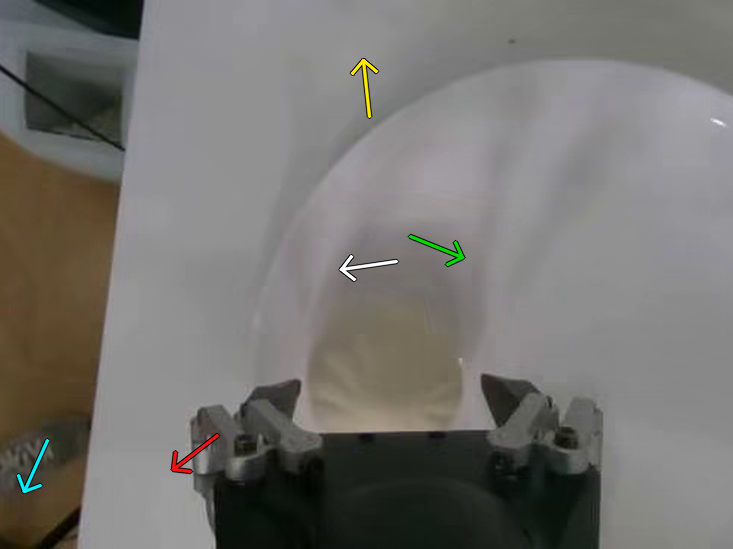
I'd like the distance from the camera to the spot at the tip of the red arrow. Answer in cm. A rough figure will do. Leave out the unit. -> 28
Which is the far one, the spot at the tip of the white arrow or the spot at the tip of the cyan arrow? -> spot at the tip of the cyan arrow
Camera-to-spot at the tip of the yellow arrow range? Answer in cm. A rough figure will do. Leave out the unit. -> 27
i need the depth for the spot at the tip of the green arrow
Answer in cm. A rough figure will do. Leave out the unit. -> 26
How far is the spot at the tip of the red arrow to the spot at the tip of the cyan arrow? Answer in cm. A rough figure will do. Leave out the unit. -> 114
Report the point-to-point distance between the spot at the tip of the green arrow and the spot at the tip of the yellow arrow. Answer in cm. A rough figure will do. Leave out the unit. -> 12
